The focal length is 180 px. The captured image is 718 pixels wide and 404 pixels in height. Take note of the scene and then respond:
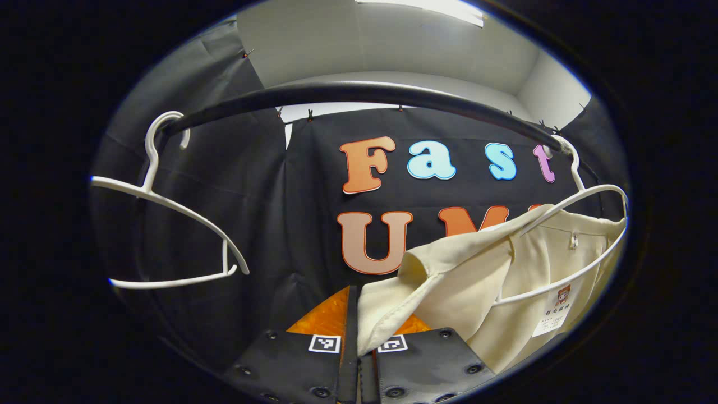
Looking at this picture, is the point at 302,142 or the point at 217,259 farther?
the point at 302,142

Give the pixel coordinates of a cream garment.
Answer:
(465, 280)

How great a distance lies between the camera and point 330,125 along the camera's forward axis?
94.9 cm

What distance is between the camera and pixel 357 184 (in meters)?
0.797

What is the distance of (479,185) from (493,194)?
86mm

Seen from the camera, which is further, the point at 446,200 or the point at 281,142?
the point at 281,142

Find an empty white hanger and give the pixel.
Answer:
(185,210)

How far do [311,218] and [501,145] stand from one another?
110.2 cm

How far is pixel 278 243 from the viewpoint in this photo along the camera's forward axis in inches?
27.38

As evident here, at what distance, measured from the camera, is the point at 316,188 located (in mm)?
862

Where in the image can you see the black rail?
[359,90]

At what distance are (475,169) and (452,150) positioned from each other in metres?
0.150

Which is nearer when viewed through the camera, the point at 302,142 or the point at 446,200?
the point at 446,200

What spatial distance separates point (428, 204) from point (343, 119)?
723 millimetres

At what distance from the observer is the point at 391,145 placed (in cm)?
81.8

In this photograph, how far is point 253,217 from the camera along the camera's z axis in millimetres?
593

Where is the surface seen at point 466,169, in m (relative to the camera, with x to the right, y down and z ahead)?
(0.499, -0.181, 0.706)

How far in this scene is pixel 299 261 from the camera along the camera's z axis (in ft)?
2.451

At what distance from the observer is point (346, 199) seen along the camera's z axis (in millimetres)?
791

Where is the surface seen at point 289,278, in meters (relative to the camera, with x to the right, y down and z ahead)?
(-0.302, 0.369, 0.683)
